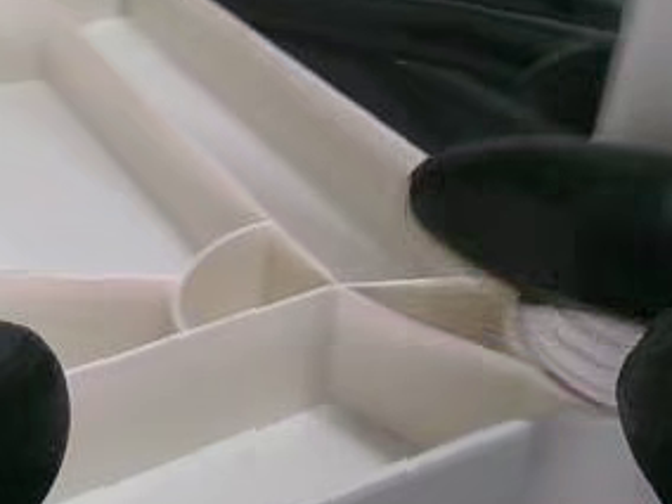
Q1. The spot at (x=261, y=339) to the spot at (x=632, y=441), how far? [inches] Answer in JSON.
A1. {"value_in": 4.0}

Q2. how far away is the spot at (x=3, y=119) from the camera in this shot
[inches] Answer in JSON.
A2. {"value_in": 12.0}

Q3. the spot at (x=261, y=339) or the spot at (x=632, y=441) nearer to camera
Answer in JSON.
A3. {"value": "spot at (x=632, y=441)"}

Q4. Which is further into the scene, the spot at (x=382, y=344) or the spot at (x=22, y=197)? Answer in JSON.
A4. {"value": "spot at (x=22, y=197)"}

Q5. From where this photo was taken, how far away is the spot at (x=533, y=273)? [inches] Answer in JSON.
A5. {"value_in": 7.0}

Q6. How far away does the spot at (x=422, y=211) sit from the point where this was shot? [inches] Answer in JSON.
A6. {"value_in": 7.5}

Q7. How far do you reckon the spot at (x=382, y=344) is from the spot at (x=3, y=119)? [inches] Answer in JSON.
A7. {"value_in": 6.7}

